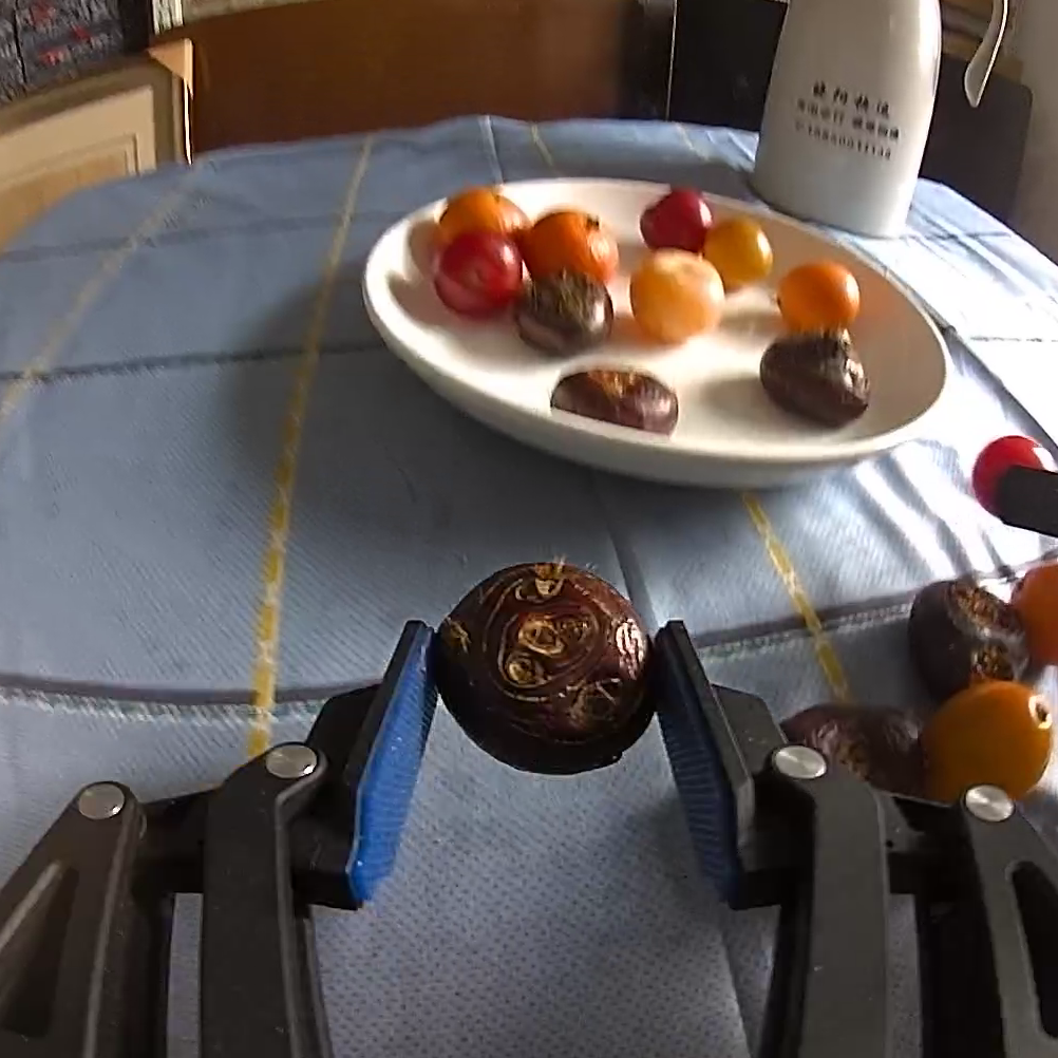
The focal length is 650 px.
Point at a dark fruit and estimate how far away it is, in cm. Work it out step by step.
Location: (543, 649)
Edge pixels: (536, 564), (547, 773)
Size in pixels = √((547 - 536)² + (773 - 564)²) = 209 px
Real size ≈ 3.9 cm
Depth = focal length × real size / size in pixels = 650 × 3.9 / 209 = 12.1 cm
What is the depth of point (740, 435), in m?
0.229
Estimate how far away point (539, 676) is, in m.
0.108
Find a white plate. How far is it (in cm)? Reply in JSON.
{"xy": [737, 449], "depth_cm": 17.4}
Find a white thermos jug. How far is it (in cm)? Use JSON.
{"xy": [848, 106], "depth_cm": 38.3}
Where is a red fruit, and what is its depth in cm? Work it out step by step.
Location: (478, 268)
Edge pixels: (434, 274), (523, 274)
Size in pixels = 523 - 434 = 89 px
Real size ≈ 3.7 cm
Depth = focal length × real size / size in pixels = 650 × 3.7 / 89 = 27.0 cm
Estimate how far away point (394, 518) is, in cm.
20.3
